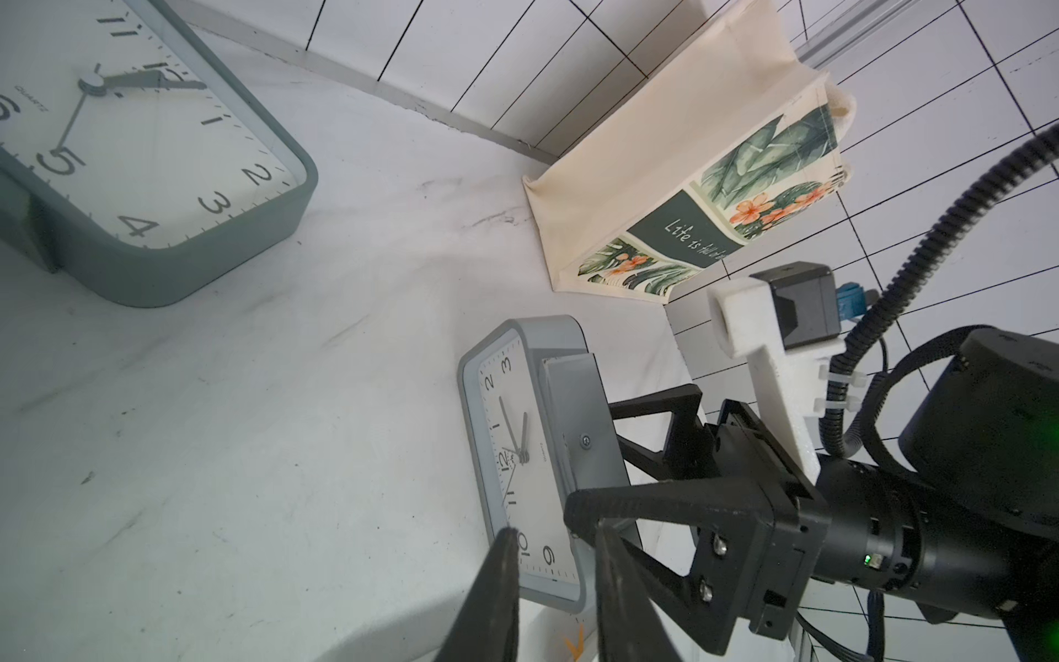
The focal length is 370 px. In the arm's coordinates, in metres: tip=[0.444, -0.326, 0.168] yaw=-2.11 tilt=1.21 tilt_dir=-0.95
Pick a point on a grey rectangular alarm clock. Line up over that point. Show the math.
Grey rectangular alarm clock: pixel (542, 435)
Spot straight below the gripper: (334, 562)
Error right in the picture ≈ 0.059 m
Error up in the picture ≈ 0.053 m
Picture right, in the arm's axes = (cos(yaw), sin(yaw)) = (cos(-2.11), sin(-2.11)) = (-0.513, -0.858)
Picture up, in the arm's axes = (-sin(yaw), cos(yaw)) = (0.858, -0.513)
Move = error right · picture right + error up · picture up = 0.059 · (-0.513, -0.858) + 0.053 · (0.858, -0.513) = (0.015, -0.078) m
Target = tip + move = (0.444, -0.326) + (0.015, -0.078) = (0.459, -0.404) m
Length of the move = √(0.015² + (-0.078)²) = 0.079 m
Lined up to begin with (within 0.02 m)? 0.079 ≥ 0.02, so no
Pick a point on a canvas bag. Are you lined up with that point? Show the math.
Canvas bag: pixel (715, 157)
Spot straight below the gripper: (334, 562)
Error right in the picture ≈ 0.155 m
Error up in the picture ≈ 0.270 m
Picture right, in the arm's axes = (cos(yaw), sin(yaw)) = (cos(-2.11), sin(-2.11)) = (-0.513, -0.858)
Picture up, in the arm's axes = (-sin(yaw), cos(yaw)) = (0.858, -0.513)
Move = error right · picture right + error up · picture up = 0.155 · (-0.513, -0.858) + 0.270 · (0.858, -0.513) = (0.152, -0.272) m
Target = tip + move = (0.444, -0.326) + (0.152, -0.272) = (0.596, -0.598) m
Length of the move = √(0.152² + (-0.272)²) = 0.312 m
Lined up (within 0.02 m)? 0.312 ≥ 0.02, so no
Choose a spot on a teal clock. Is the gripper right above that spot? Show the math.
Teal clock: pixel (156, 177)
Spot straight below the gripper: (334, 562)
Error right in the picture ≈ -0.118 m
Error up in the picture ≈ 0.119 m
Picture right, in the arm's axes = (cos(yaw), sin(yaw)) = (cos(-2.11), sin(-2.11)) = (-0.513, -0.858)
Picture up, in the arm's axes = (-sin(yaw), cos(yaw)) = (0.858, -0.513)
Move = error right · picture right + error up · picture up = -0.118 · (-0.513, -0.858) + 0.119 · (0.858, -0.513) = (0.163, 0.040) m
Target = tip + move = (0.444, -0.326) + (0.163, 0.040) = (0.607, -0.286) m
Length of the move = √(0.163² + 0.040²) = 0.168 m
Lined up (within 0.02 m)? 0.168 ≥ 0.02, so no
